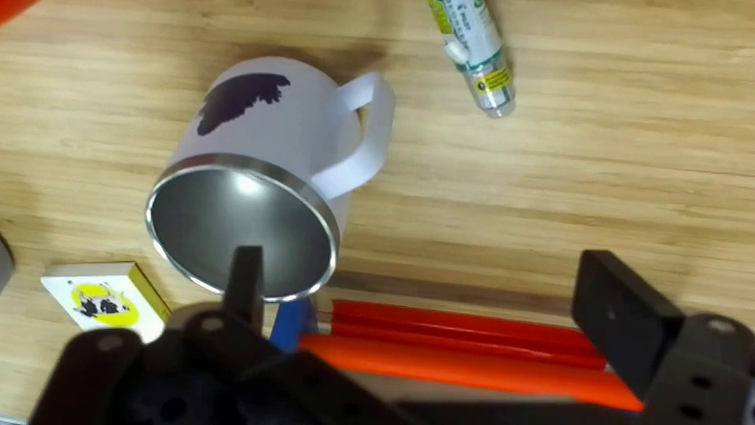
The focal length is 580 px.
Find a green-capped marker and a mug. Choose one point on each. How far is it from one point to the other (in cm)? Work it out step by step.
Green-capped marker: at (474, 48), depth ≈ 26.0 cm
Mug: at (274, 157), depth ≈ 24.2 cm
Offset in the image plane ≈ 10.2 cm
Depth offset = 26.0 − 24.2 = 1.8 cm
Total distance = √(offset in the image plane² + depth offset²) = √(10.2² + 1.8²) = 10.4 cm
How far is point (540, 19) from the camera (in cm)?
27.0
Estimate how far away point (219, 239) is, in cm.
28.5
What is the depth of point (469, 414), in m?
0.093
